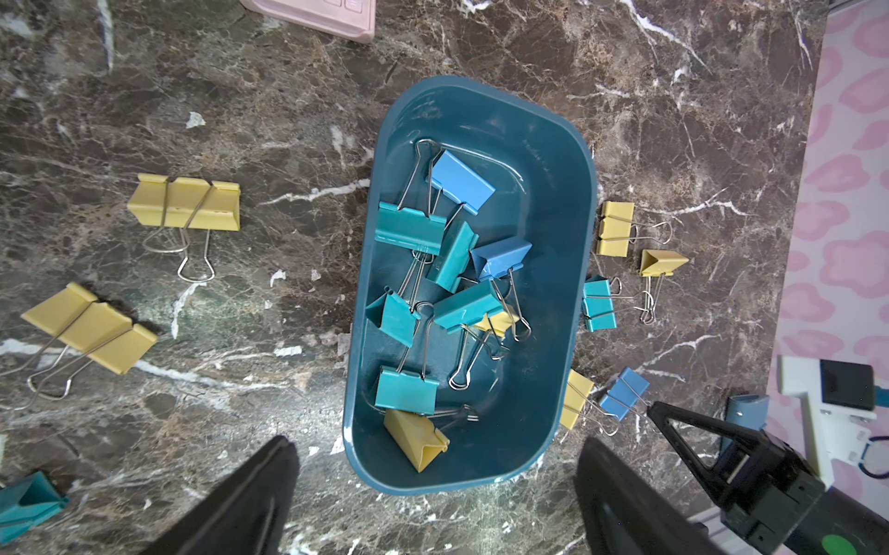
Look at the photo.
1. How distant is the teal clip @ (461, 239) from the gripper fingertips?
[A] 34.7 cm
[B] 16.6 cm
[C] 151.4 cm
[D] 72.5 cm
[B]
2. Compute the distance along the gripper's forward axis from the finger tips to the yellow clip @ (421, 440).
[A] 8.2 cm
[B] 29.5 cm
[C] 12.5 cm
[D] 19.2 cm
[A]
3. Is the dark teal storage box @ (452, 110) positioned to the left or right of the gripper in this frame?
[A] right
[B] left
[A]
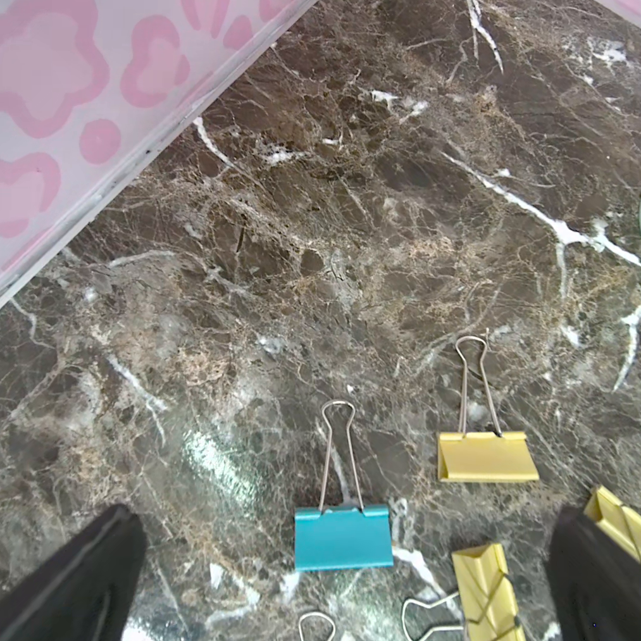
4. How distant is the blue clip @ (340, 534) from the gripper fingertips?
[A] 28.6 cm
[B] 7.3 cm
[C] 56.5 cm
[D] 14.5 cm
[D]
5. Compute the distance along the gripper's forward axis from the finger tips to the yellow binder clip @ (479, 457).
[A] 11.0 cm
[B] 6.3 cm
[A]
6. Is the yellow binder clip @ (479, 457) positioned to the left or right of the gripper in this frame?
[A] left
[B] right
[B]
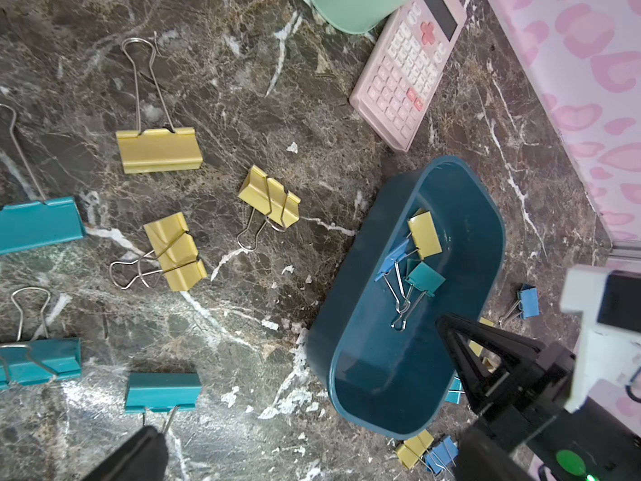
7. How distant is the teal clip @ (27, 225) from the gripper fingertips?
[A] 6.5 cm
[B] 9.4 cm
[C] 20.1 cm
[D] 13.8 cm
[C]
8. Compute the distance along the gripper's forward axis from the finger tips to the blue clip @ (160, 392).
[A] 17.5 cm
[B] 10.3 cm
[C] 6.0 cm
[B]
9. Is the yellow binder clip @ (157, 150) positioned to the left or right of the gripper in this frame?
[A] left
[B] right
[A]
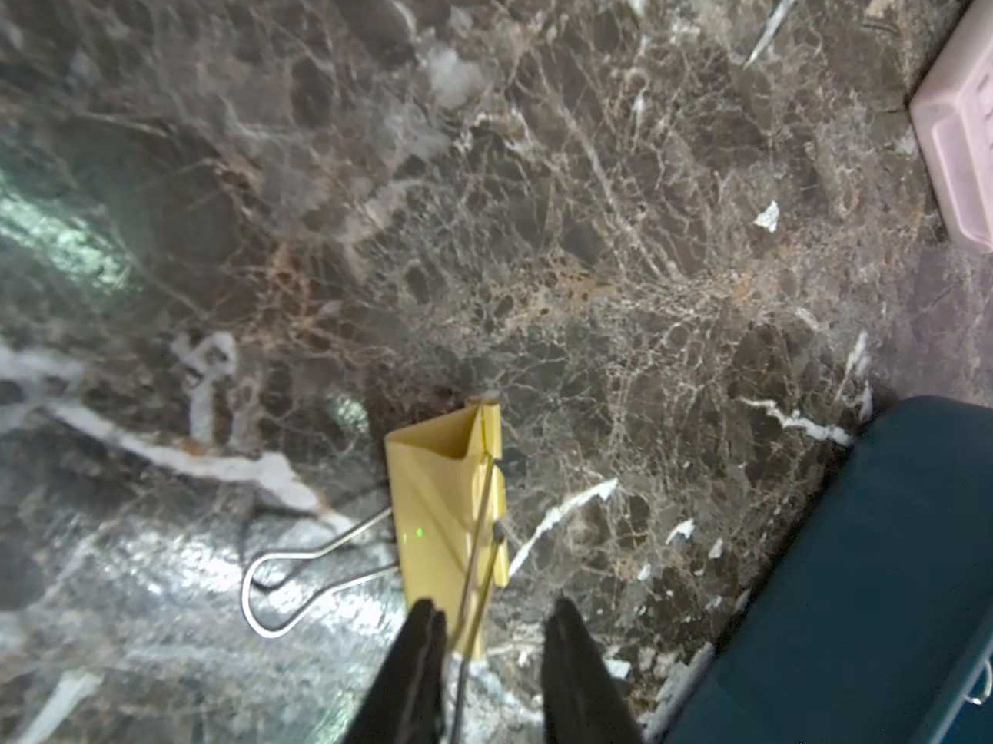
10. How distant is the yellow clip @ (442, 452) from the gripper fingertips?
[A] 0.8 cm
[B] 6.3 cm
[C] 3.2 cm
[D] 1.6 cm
[C]
